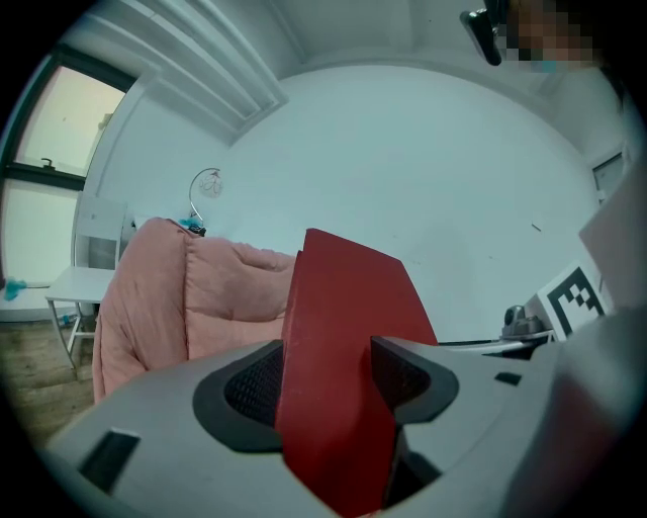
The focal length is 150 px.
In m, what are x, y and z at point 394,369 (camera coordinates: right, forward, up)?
(0.044, 0.081, -0.070)

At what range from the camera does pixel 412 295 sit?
6.59 inches

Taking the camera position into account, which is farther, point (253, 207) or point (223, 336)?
point (253, 207)

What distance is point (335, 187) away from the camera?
2.441ft

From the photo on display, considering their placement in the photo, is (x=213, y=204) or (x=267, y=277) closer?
(x=267, y=277)

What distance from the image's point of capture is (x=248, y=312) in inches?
13.30

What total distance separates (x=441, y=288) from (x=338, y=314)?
66.0 cm

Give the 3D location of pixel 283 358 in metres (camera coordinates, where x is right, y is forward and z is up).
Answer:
(-0.031, 0.098, -0.071)

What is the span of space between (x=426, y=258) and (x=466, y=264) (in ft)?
0.64

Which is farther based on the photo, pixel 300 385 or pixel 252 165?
pixel 252 165

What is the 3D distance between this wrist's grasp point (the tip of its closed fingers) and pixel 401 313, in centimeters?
8.0

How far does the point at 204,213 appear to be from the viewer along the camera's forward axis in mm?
1102

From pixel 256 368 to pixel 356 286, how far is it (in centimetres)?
11.0

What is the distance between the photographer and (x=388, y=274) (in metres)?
0.18

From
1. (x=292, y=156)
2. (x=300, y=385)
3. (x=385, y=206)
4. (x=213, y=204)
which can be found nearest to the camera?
(x=300, y=385)

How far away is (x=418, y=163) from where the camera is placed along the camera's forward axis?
60.9 cm

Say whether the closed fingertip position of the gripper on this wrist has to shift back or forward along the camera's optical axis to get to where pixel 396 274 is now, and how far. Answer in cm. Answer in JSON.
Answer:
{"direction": "forward", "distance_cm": 7.6}

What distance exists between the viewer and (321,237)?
0.606ft

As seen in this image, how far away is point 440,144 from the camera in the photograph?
56.4 centimetres

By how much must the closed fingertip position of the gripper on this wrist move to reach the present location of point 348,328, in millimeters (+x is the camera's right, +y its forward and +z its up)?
(11, 12, -3)

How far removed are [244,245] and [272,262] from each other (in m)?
0.09

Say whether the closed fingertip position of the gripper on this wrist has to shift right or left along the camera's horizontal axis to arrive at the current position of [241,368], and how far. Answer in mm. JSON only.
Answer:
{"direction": "left", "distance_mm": 50}

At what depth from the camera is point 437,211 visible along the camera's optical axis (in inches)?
22.92

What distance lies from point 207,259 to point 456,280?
86.6cm

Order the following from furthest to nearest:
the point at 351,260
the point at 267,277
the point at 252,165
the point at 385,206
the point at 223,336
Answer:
the point at 252,165, the point at 385,206, the point at 267,277, the point at 223,336, the point at 351,260

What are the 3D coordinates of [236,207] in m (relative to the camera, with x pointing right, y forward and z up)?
(-0.648, 0.972, 0.383)

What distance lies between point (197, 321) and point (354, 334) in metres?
0.31
